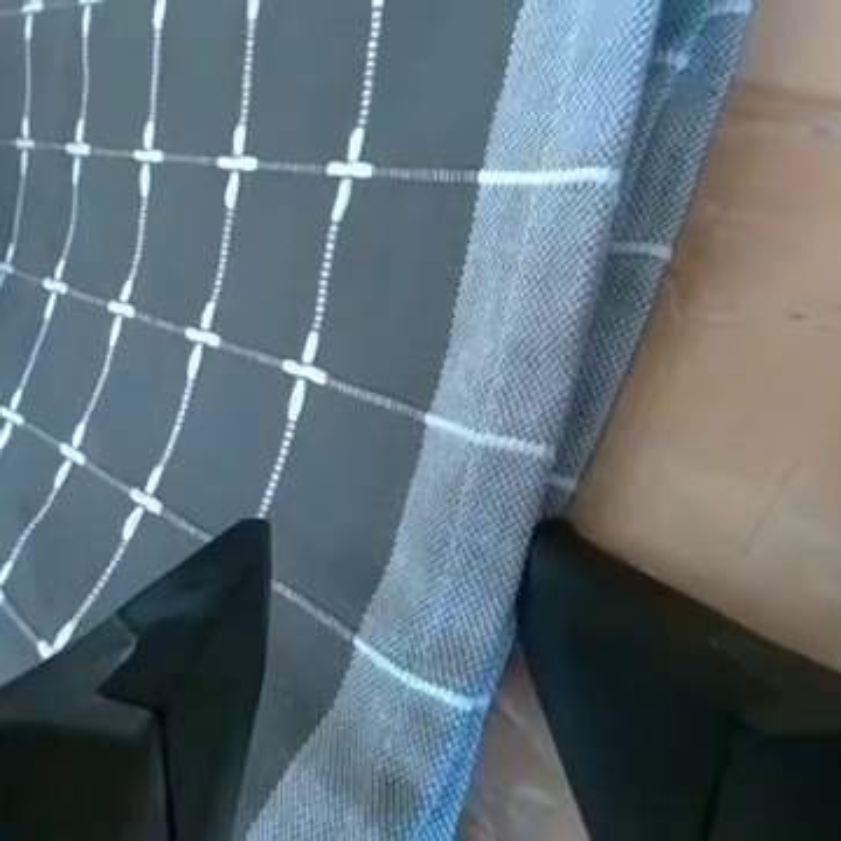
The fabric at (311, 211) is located 5.9 centimeters from the end effector's fingertips.
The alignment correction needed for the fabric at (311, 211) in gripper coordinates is 1.5 centimeters left and 4.4 centimeters up.
